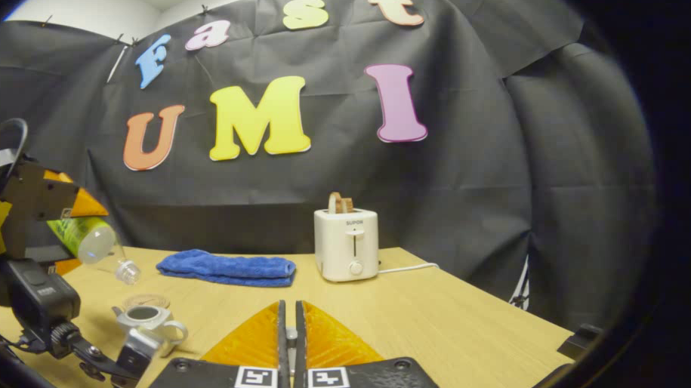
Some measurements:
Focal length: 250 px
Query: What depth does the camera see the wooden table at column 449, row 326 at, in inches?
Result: Approx. 10.9 in
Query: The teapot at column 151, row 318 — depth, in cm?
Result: Approx. 16.2 cm
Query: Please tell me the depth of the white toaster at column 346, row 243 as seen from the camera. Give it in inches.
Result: Approx. 19.2 in
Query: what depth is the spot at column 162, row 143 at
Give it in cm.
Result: Approx. 72.5 cm
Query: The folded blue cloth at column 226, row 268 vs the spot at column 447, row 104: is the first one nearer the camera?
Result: Yes
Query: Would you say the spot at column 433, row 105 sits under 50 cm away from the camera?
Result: No
